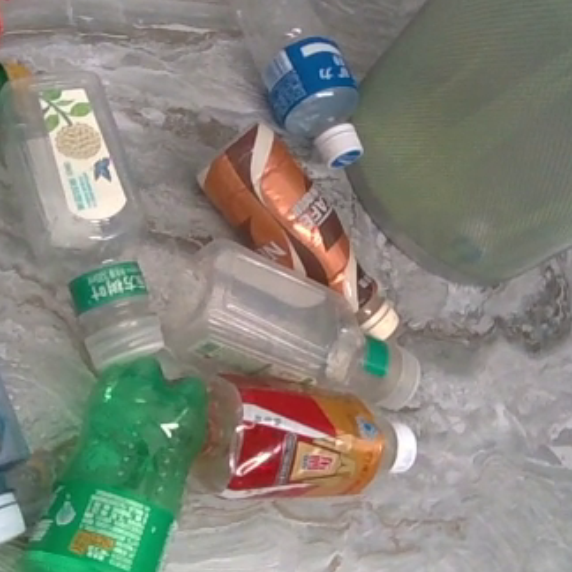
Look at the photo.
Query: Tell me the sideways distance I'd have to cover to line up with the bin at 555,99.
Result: right: 15.6 cm
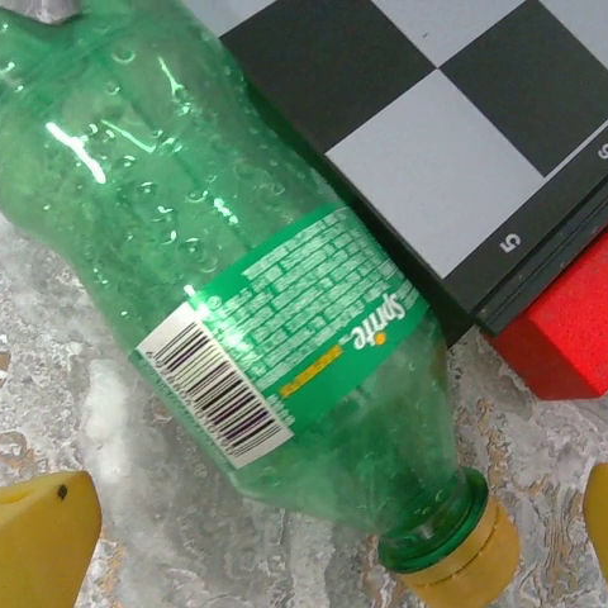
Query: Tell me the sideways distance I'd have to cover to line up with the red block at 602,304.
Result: right: 7.0 cm
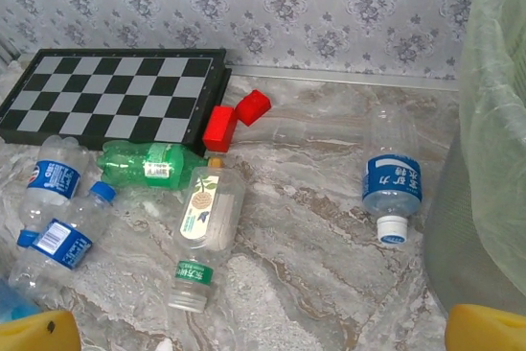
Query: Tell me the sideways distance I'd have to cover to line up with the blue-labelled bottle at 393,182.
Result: right: 14.2 cm
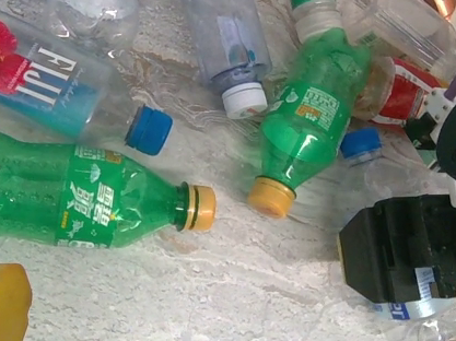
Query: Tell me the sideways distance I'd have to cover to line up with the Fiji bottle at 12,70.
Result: left: 13.4 cm
